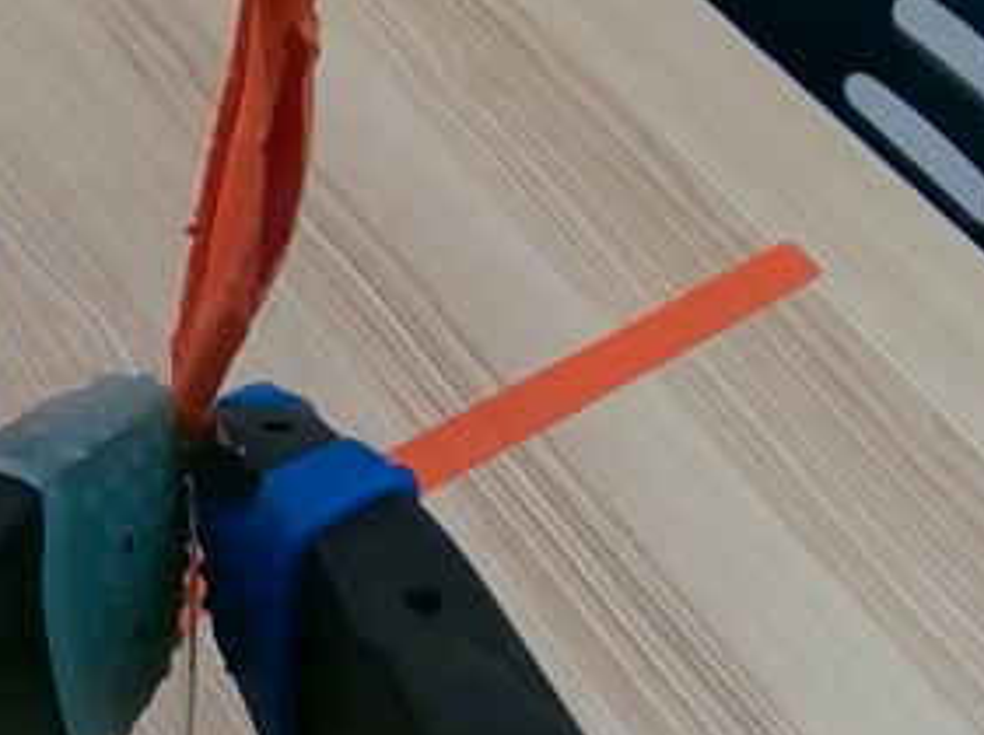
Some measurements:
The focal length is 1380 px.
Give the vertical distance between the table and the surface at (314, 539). About 31.3 centimetres.
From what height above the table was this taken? About 40.1 centimetres.
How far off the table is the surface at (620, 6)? About 0.0 centimetres.
